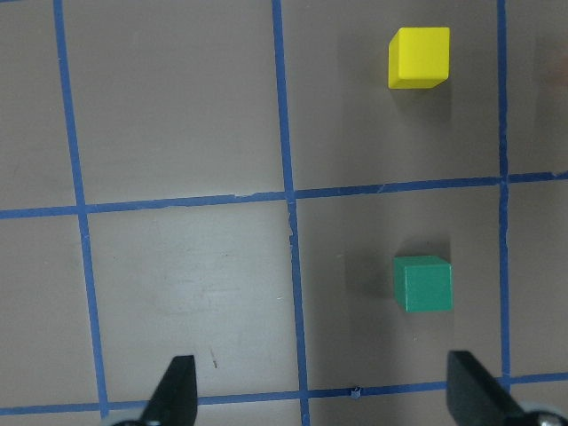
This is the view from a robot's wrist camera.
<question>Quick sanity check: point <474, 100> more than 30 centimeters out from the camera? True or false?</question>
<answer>True.</answer>
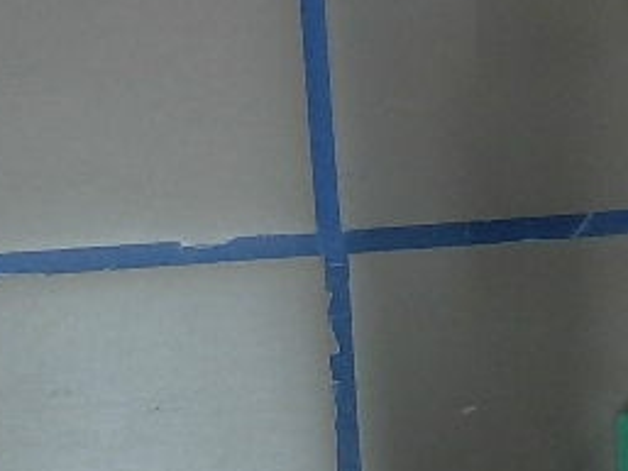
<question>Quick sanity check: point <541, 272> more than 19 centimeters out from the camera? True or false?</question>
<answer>True.</answer>
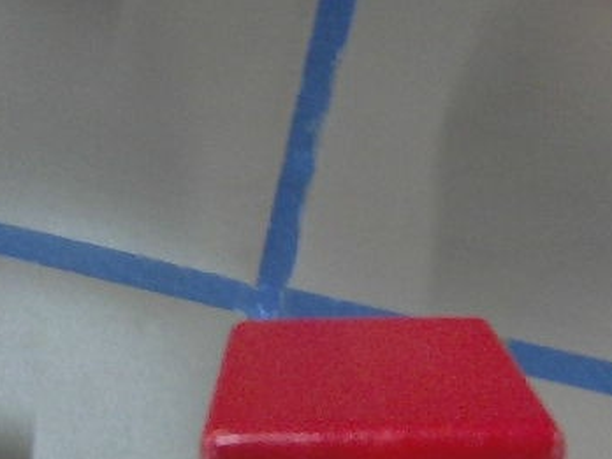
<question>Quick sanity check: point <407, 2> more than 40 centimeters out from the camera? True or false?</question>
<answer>False.</answer>
